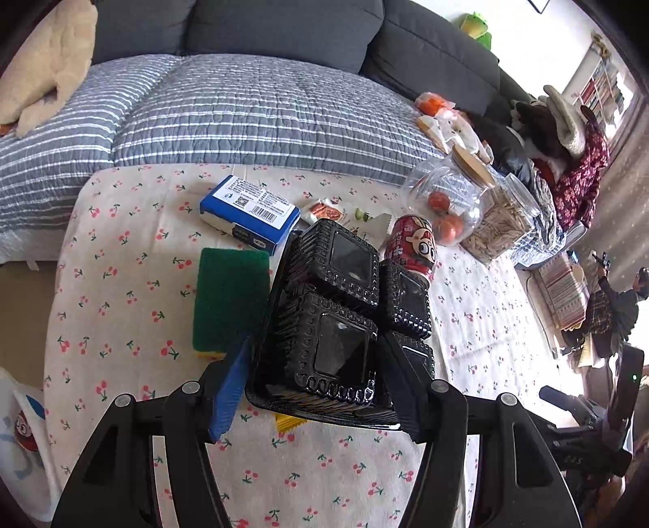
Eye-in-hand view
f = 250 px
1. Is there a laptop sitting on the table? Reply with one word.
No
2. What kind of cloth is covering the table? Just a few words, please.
White cloth with small red cherry-like prints
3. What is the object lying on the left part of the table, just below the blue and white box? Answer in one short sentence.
It is a green scouring sponge.
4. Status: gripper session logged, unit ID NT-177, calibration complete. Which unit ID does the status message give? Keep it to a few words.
NT-177
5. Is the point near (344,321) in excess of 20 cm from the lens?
no
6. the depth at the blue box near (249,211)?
approximately 23.2 cm
